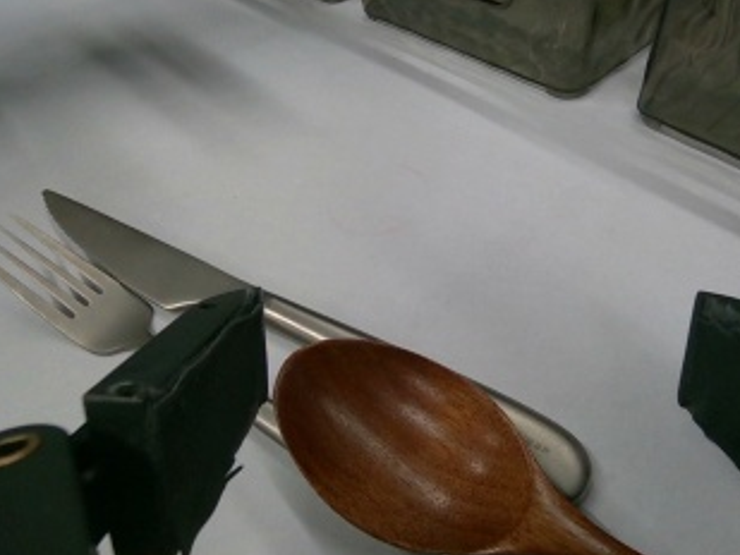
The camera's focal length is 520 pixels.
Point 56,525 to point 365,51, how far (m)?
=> About 0.266 meters.
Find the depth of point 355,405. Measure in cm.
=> About 12.4 centimeters.
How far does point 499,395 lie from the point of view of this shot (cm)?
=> About 13.7 centimeters.
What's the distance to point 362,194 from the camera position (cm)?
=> About 20.2 centimeters.
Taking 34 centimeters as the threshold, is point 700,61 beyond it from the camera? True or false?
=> False.
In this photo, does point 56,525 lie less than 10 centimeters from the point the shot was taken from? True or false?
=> True.
